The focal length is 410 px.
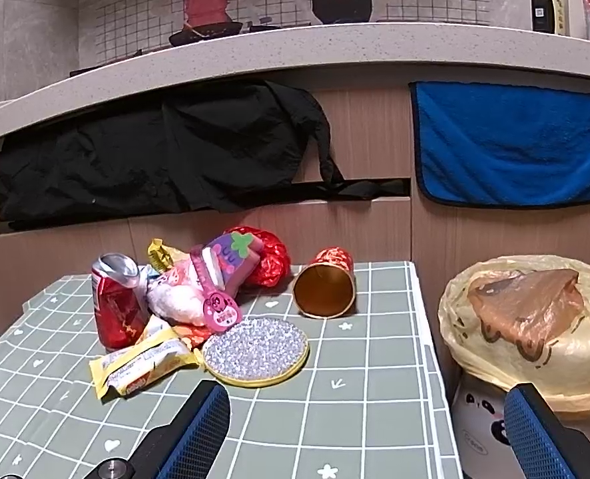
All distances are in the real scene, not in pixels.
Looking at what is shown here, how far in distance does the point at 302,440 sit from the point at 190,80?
1.497ft

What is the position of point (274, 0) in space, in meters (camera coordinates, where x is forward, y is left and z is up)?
(0.984, 0.082, 0.651)

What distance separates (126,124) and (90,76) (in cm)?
9.9

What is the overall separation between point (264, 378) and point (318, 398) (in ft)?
0.18

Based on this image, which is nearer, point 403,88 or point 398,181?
point 403,88

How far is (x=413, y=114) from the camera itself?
0.51m

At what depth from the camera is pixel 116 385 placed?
35.1cm

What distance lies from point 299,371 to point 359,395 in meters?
0.07

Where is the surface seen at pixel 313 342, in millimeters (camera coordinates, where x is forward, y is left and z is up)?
(419, -19, -107)

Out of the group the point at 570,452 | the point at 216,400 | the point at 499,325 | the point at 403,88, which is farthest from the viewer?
the point at 403,88

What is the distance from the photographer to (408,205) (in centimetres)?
55.2

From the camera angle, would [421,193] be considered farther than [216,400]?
Yes

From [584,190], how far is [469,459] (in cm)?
42.2

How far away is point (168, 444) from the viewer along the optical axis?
83 millimetres

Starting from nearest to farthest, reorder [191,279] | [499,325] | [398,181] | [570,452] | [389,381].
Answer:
1. [570,452]
2. [389,381]
3. [499,325]
4. [191,279]
5. [398,181]

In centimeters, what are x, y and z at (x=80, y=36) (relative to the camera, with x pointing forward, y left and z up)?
(108.3, 71.9, 65.7)

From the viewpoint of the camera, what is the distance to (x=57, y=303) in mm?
572

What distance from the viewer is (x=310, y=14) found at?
98.5 centimetres

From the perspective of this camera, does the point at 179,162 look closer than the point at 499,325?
No

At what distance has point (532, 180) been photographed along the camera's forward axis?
497mm

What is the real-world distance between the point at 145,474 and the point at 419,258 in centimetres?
54.5

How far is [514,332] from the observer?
0.37 metres

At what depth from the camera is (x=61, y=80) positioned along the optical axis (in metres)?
1.04
